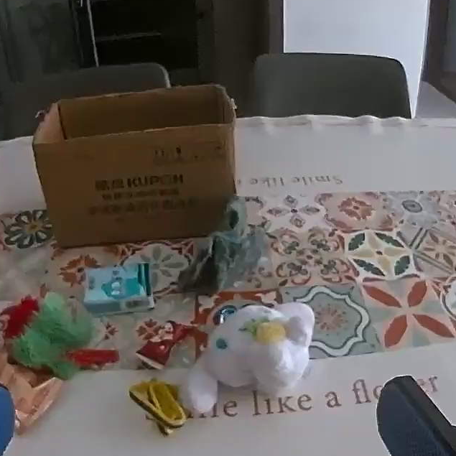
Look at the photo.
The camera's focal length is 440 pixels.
Which half of a mirrored copy of this photo contains the part of the cardboard box at x=125, y=166, right or left?
Right.
If a spotlight crossed the photo starting at the right edge, would it light the cardboard box at x=125, y=166 after or before lighting the centre?
After.
